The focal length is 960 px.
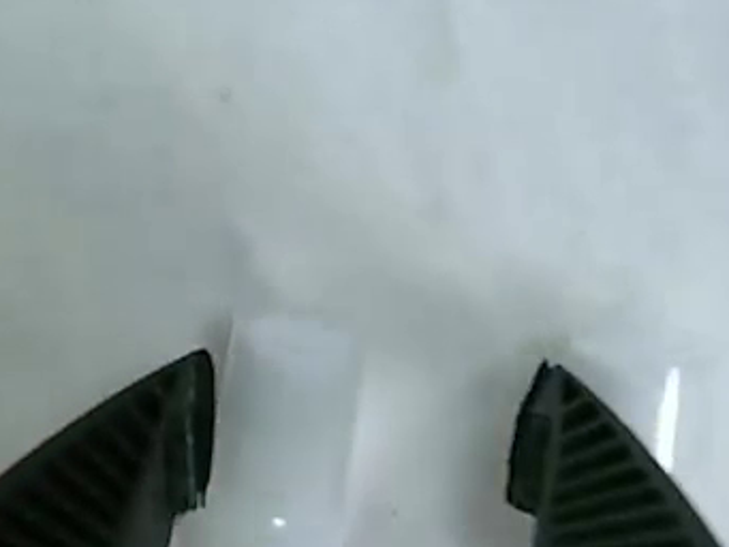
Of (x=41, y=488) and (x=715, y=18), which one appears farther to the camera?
(x=715, y=18)

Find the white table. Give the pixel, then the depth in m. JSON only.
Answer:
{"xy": [214, 33], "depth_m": 0.133}

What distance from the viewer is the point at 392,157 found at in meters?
0.14

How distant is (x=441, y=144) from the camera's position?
136 millimetres

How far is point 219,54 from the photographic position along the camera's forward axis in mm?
134

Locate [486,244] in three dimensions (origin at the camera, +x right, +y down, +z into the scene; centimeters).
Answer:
(1.7, -0.4, 13.9)

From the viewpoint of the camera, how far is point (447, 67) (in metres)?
0.13

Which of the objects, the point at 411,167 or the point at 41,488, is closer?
the point at 41,488

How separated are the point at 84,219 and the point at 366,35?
4.8 cm

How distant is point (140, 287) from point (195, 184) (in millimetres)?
18

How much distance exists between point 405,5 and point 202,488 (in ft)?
0.24

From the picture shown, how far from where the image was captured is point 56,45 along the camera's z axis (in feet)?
0.44

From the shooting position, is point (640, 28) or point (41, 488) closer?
point (41, 488)

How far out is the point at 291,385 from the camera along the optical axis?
0.456 ft

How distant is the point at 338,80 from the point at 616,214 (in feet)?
0.14

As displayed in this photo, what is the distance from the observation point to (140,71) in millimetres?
134

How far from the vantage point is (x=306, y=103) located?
13.5 centimetres

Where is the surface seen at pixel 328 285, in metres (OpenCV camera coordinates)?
(-0.005, 0.002, 0.140)
